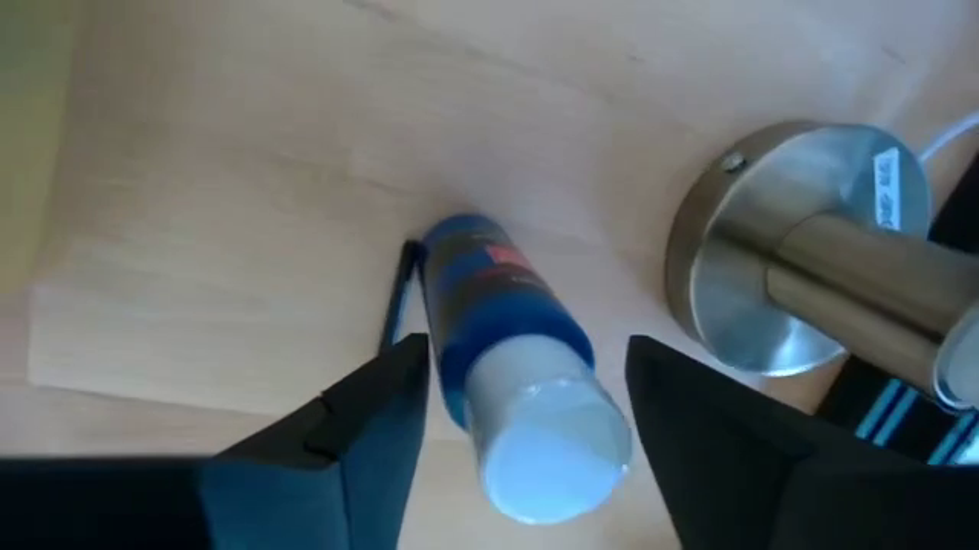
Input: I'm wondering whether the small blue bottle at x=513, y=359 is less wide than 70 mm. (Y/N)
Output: Y
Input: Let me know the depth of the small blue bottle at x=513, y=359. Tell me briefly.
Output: Roughly 90 mm.
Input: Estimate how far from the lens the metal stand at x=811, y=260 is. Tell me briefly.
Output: 161 mm, roughly.
